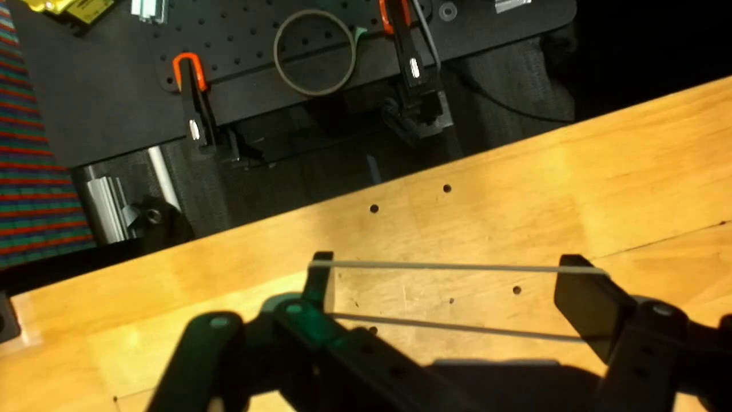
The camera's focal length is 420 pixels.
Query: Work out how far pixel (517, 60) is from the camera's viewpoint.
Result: 143.0 centimeters.
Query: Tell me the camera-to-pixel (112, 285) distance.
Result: 46.8 centimeters.
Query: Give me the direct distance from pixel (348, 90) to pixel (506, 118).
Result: 111.5 centimeters.
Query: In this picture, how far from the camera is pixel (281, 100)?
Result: 46.7 centimeters.
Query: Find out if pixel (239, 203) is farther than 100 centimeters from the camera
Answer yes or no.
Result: Yes.
